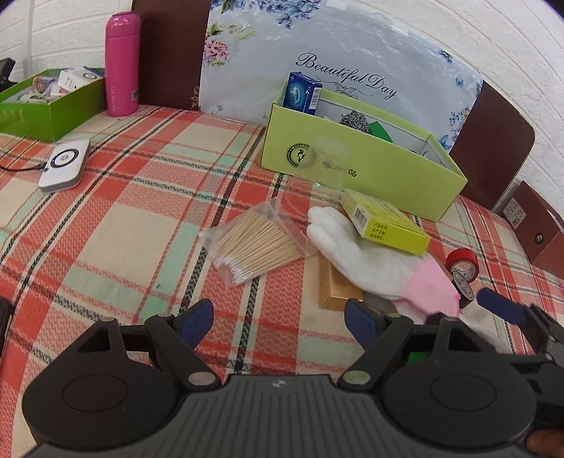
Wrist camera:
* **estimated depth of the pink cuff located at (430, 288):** 199 millimetres
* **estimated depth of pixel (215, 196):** 278 millimetres
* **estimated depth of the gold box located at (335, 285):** 212 millimetres
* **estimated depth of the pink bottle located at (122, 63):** 308 millimetres
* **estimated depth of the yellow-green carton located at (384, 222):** 208 millimetres
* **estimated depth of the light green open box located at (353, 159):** 299 millimetres
